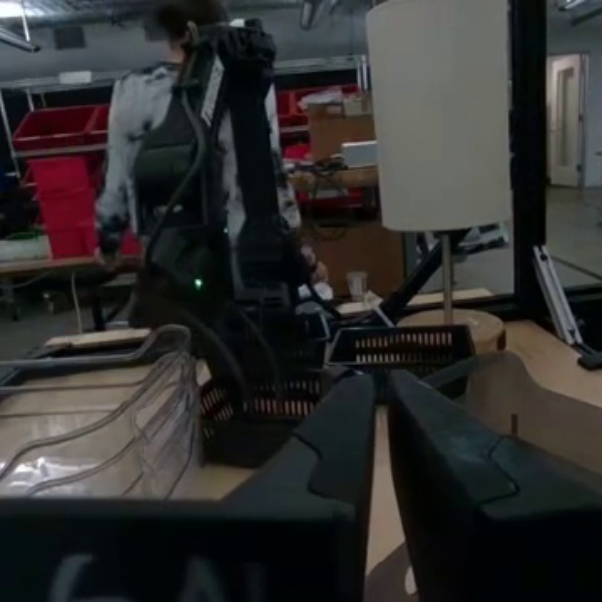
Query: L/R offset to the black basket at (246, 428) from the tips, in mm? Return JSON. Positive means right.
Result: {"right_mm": -97}
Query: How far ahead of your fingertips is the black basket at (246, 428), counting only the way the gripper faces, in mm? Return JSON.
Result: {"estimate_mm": 335}
